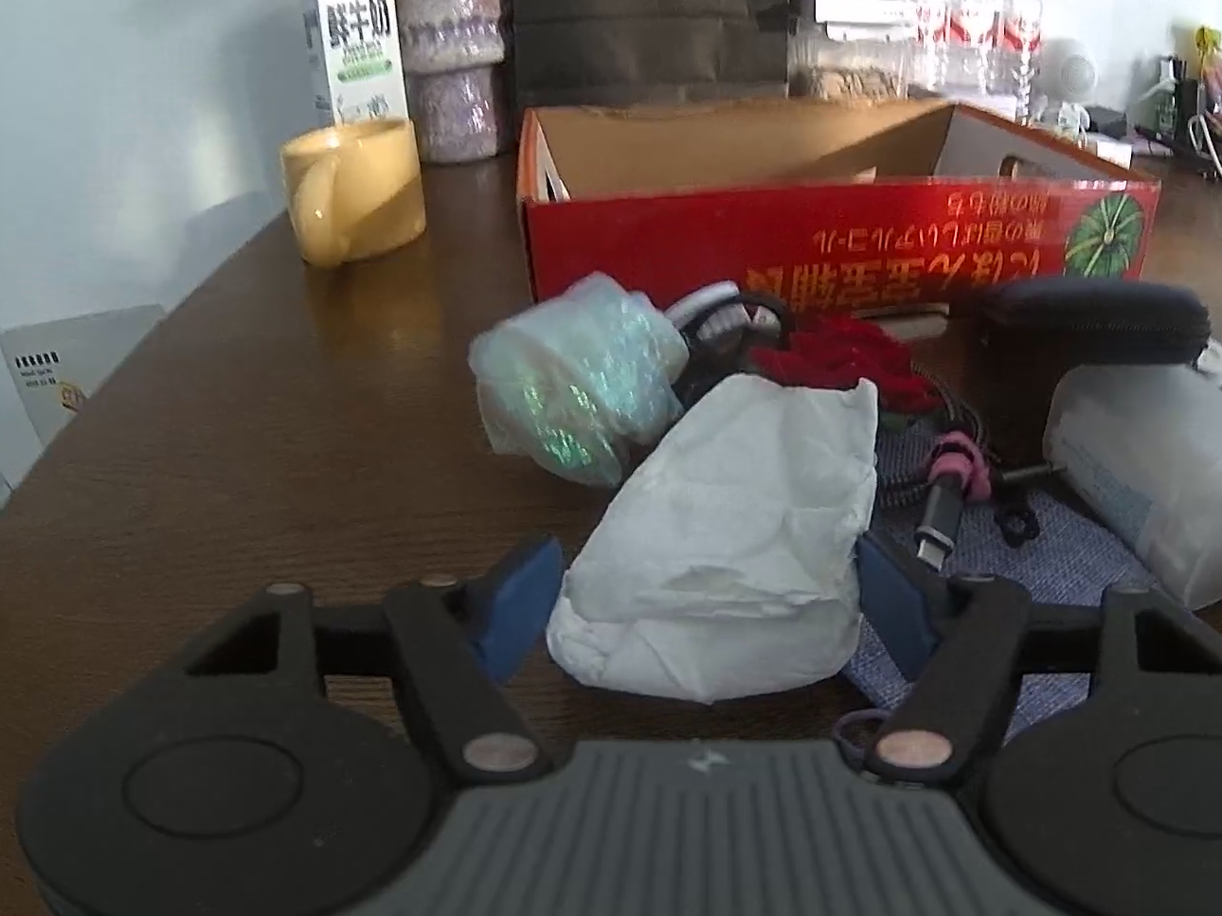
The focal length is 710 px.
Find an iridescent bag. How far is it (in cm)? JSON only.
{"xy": [574, 385], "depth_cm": 20.0}
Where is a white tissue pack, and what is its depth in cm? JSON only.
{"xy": [734, 554], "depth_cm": 14.4}
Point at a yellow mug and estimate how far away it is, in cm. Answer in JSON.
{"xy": [354, 195], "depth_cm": 38.9}
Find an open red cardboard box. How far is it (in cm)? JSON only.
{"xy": [810, 242], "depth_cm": 29.2}
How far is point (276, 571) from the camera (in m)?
0.188
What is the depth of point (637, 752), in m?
0.059
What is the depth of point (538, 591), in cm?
12.1
